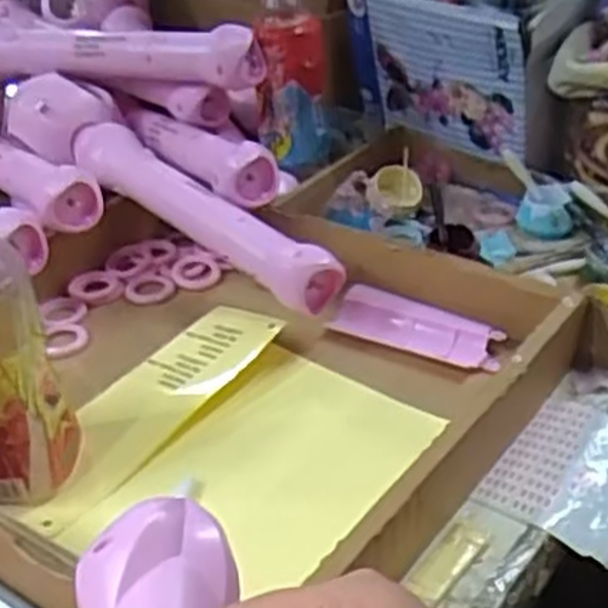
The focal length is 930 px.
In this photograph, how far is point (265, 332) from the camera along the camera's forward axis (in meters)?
0.622

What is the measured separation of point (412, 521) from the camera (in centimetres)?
46.0

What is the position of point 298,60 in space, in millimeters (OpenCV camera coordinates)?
(-4, -196, 755)

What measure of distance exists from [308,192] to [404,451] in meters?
0.288

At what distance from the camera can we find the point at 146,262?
745 mm

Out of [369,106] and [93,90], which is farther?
[369,106]

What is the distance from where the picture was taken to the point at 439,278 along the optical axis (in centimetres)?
65.7

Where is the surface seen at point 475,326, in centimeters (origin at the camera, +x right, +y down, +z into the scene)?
(11.9, 1.6, 63.5)

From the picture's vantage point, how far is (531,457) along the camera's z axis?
54.8 cm

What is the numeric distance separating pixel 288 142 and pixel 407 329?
228mm

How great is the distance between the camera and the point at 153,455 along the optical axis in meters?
0.555

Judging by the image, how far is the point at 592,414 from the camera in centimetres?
57.7

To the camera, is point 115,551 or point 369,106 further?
point 369,106

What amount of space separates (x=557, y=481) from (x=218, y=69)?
416 mm

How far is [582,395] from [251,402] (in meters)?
0.215

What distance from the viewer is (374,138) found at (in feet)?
2.890

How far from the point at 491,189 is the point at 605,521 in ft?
1.276

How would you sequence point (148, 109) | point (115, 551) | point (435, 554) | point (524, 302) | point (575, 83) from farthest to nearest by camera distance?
point (148, 109), point (575, 83), point (524, 302), point (435, 554), point (115, 551)

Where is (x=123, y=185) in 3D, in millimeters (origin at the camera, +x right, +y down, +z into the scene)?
(-138, -91, 729)

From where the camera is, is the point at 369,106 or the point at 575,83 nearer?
the point at 575,83

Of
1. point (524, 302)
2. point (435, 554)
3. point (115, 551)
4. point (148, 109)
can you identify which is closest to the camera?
point (115, 551)

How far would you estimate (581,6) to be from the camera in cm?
75.7

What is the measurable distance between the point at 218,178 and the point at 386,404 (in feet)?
0.732
